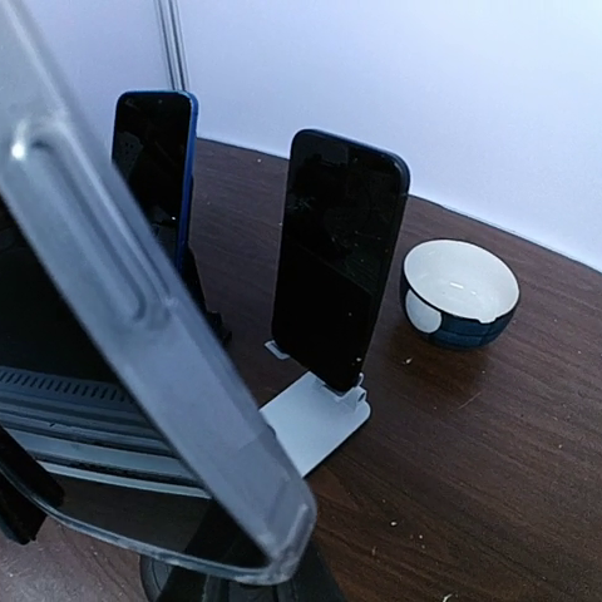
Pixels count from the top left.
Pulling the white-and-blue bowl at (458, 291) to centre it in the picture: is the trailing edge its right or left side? right
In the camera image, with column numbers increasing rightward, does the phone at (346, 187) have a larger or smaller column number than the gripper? larger
